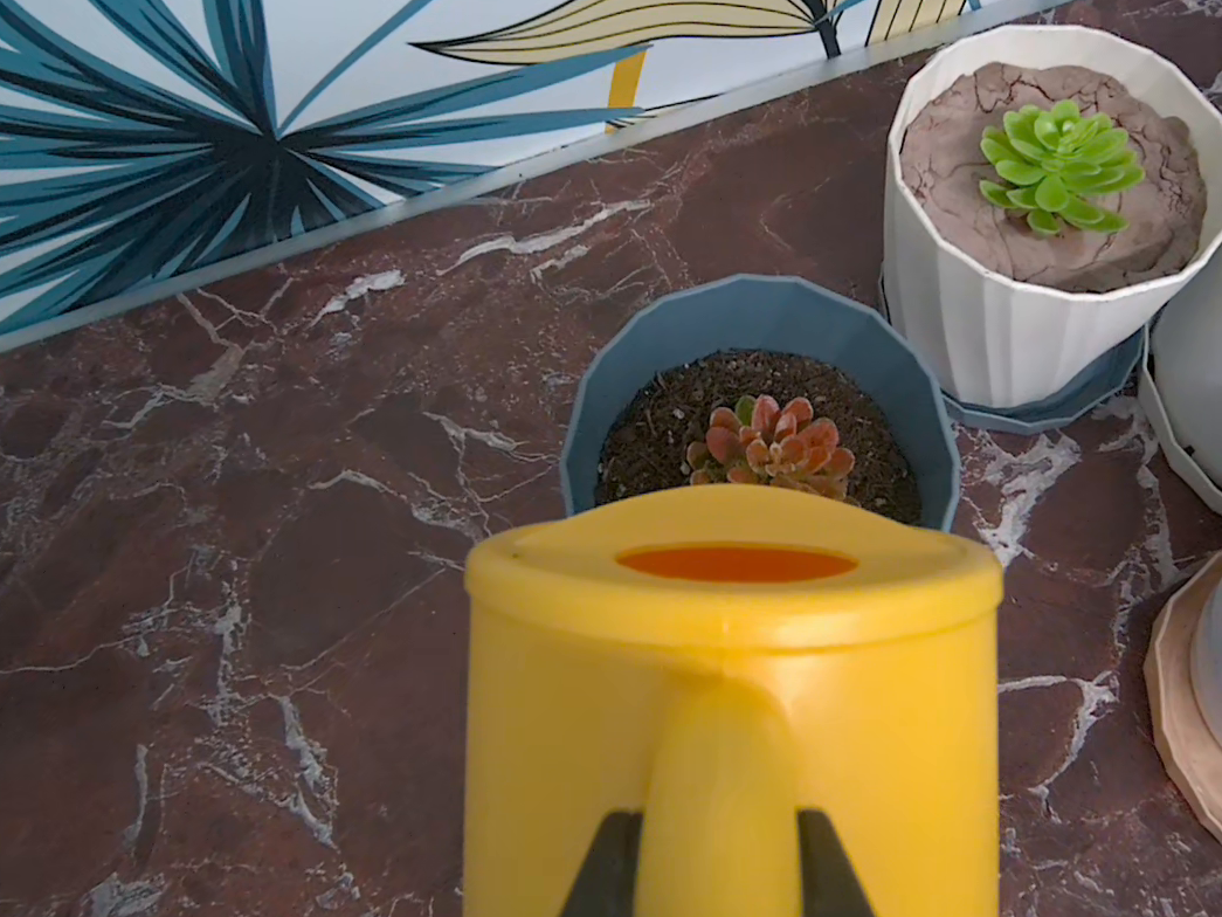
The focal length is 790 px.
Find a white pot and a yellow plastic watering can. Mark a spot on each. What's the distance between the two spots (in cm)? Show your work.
White pot: pixel (1005, 337), depth: about 33.5 cm
Yellow plastic watering can: pixel (731, 795), depth: about 8.0 cm
Difference in the image plane: about 13.8 cm
Depth difference = 33.5 - 8.0 = 25.5 cm
Total distance = sqrt(difference in the image plane^2 + depth difference^2) = sqrt(13.8^2 + 25.5^2) = 29.0 cm
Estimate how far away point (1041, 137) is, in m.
0.342
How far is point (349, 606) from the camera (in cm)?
40.1
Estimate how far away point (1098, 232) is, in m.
0.334
